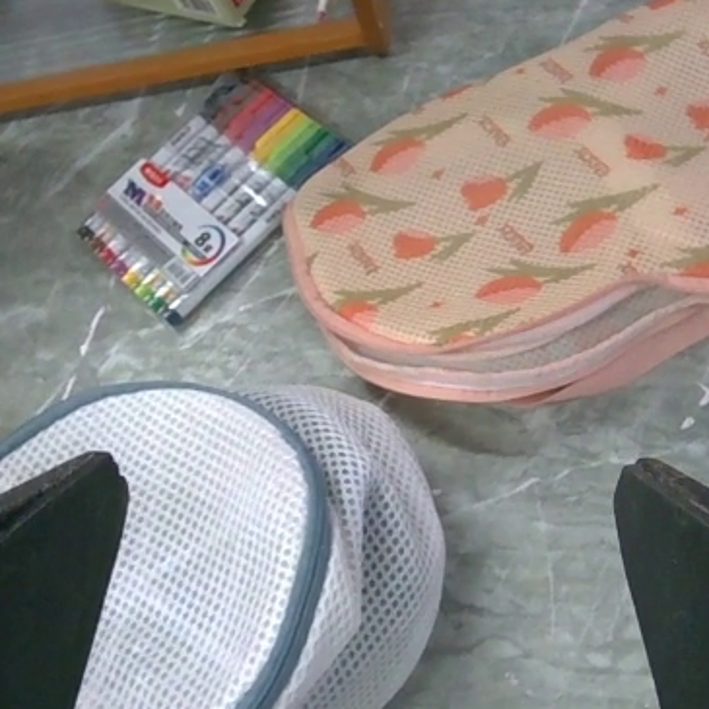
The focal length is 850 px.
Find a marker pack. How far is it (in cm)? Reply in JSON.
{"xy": [187, 214], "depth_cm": 46.9}
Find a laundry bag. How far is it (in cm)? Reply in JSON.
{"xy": [684, 169], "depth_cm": 39.6}
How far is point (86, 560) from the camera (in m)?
0.13
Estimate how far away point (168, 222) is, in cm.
47.0
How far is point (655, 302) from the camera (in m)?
0.37
